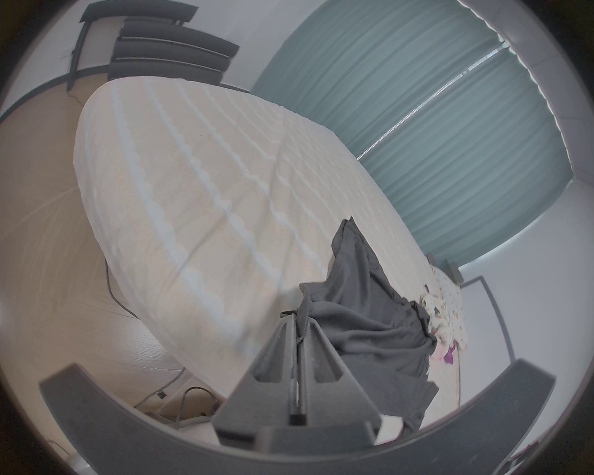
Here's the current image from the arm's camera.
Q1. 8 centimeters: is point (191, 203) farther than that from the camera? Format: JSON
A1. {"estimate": true}

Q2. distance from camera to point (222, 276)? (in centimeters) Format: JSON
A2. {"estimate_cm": 15}

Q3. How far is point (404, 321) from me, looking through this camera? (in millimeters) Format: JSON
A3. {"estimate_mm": 335}

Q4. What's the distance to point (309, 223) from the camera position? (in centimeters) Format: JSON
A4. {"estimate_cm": 29}

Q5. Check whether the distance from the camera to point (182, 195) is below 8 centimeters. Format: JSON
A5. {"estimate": false}

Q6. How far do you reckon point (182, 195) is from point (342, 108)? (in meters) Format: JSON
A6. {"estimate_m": 1.79}

